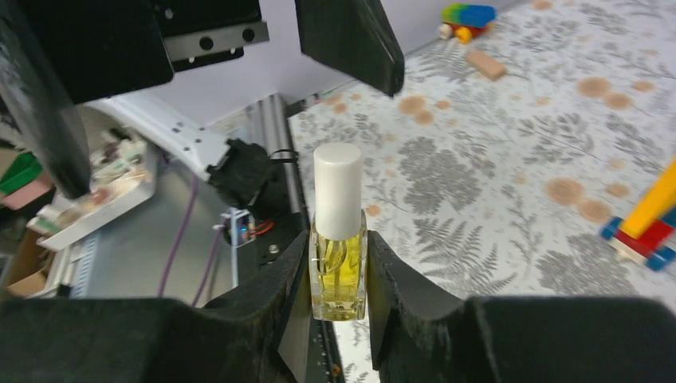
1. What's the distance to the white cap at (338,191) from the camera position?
Approximately 4.2 inches.
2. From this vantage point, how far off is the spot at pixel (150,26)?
Approximately 5.2 inches.
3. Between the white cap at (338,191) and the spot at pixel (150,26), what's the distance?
Approximately 4.0 inches.
